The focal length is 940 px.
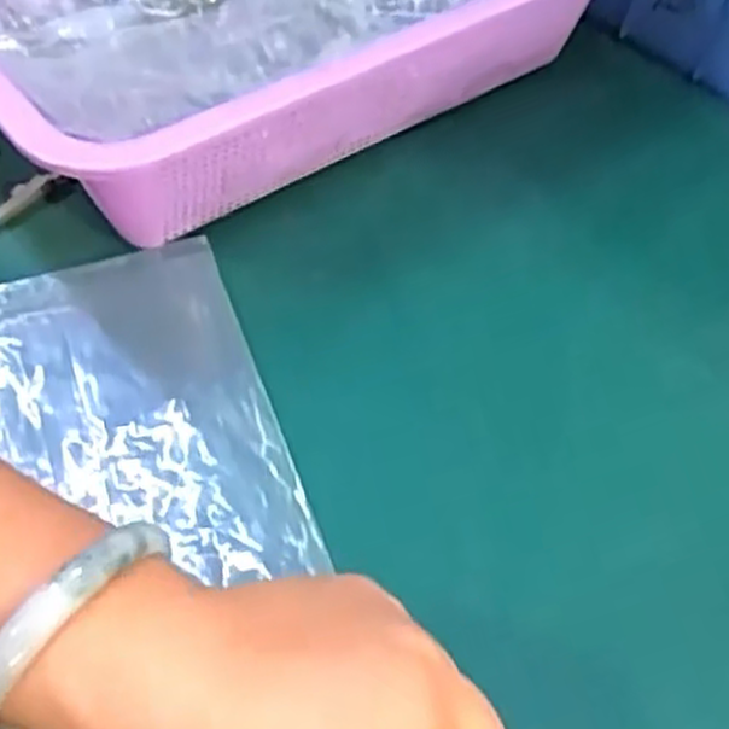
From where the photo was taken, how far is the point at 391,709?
0.222 m

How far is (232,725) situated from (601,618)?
14.7 centimetres

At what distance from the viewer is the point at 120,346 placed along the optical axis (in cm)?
36.7

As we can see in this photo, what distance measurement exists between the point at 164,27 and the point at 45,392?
182 mm

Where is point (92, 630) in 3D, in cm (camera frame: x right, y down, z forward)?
(-6.3, 6.2, 22.5)

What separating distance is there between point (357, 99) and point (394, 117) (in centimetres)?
4.0

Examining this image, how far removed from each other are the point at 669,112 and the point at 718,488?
0.215m

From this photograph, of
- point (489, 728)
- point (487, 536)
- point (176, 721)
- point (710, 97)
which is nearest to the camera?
point (176, 721)

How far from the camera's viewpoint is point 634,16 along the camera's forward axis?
477 mm

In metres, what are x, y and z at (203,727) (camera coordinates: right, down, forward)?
(-0.036, 0.081, 0.217)

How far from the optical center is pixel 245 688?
22.1cm

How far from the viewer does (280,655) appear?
0.755 feet

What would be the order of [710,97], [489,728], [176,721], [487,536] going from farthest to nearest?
[710,97] > [487,536] > [489,728] > [176,721]

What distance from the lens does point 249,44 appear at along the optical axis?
39.4 cm

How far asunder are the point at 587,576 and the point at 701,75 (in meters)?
0.283

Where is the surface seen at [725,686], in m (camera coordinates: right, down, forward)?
(0.116, 0.103, 0.302)

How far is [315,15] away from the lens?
0.412m

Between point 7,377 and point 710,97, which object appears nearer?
point 7,377

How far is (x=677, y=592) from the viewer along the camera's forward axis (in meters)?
0.321

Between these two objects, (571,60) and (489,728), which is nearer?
(489,728)

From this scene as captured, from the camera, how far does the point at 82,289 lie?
0.378m

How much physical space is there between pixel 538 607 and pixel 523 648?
0.016m

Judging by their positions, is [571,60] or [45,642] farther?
[571,60]
